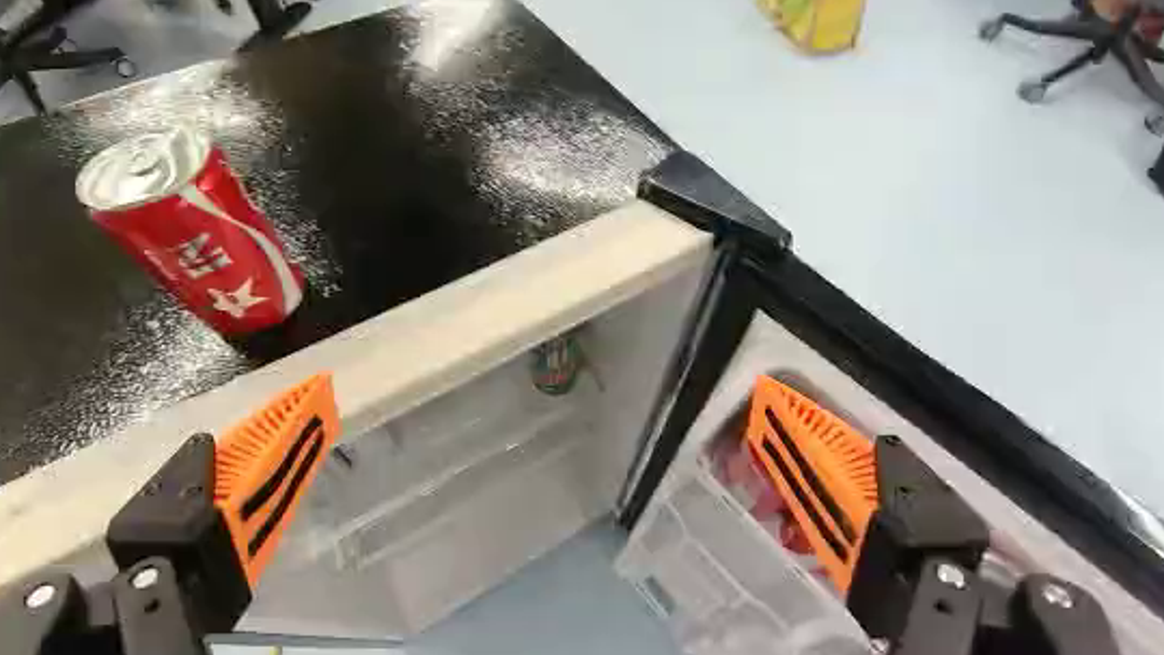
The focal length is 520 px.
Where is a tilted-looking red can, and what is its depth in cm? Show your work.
Location: (205, 240)
Opposite edges: (154, 272), (243, 184)
Span in the image = √((243 - 154)² + (272 - 184)²) = 125 px
Real span ≈ 6.1 cm
Depth = focal length × real span / span in the image = 520 × 6.1 / 125 = 25.4 cm
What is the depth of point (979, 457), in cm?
26.2
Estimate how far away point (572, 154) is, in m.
0.378
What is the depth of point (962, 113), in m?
1.671
